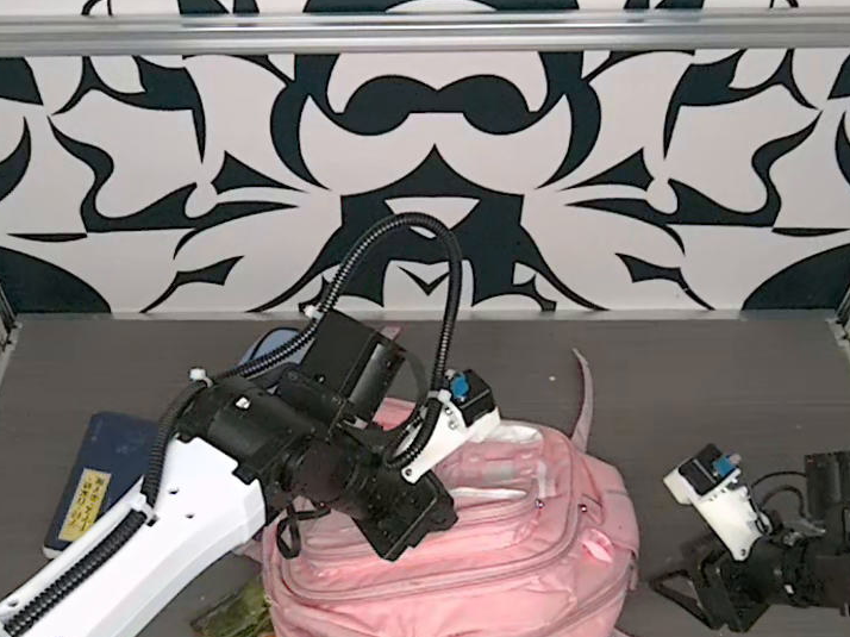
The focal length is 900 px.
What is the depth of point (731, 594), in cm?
74.5
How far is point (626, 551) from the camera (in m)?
0.899
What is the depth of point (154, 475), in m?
0.507
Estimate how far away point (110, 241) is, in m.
1.216
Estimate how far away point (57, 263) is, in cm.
121.7
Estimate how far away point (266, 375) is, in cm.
61.8
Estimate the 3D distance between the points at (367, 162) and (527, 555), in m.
0.569
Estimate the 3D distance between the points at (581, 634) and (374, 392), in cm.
33.7
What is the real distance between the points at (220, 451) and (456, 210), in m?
0.712
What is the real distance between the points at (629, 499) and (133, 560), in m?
0.627
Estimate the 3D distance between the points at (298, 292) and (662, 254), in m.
0.502
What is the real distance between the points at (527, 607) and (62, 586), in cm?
41.5
